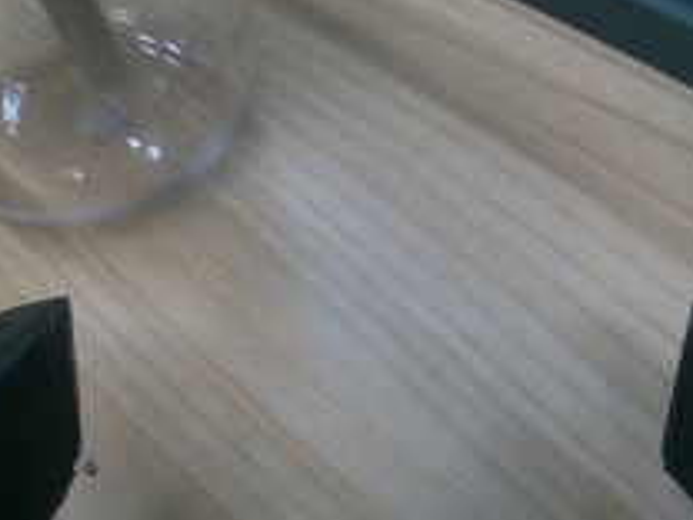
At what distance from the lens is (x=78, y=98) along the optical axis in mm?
154

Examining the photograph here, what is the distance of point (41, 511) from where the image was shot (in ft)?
0.250

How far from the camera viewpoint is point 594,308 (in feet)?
0.432

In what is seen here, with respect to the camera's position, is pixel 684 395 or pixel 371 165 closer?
pixel 684 395

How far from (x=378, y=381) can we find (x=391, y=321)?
1.2cm

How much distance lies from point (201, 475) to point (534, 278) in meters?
0.069

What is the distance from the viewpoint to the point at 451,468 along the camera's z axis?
115mm

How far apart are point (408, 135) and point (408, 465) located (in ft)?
0.238

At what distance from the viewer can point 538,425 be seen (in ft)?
0.390

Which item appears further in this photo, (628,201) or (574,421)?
(628,201)

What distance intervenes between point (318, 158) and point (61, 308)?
80mm

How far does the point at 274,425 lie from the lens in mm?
119

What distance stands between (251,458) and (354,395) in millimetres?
20

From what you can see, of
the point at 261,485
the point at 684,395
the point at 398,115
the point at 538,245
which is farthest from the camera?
the point at 398,115

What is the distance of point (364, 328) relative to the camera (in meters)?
0.130

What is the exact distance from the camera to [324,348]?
0.417ft

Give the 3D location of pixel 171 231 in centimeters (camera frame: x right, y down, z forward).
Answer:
(-3.5, -0.6, 14.3)

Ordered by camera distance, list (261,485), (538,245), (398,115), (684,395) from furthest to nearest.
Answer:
(398,115), (538,245), (261,485), (684,395)

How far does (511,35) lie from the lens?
175 millimetres

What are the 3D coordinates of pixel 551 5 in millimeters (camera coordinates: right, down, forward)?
(47, -59, 176)

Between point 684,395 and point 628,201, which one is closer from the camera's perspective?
point 684,395

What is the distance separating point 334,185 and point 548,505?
0.240 feet

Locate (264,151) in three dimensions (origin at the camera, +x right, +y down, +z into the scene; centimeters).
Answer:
(-1.8, -2.3, 15.5)
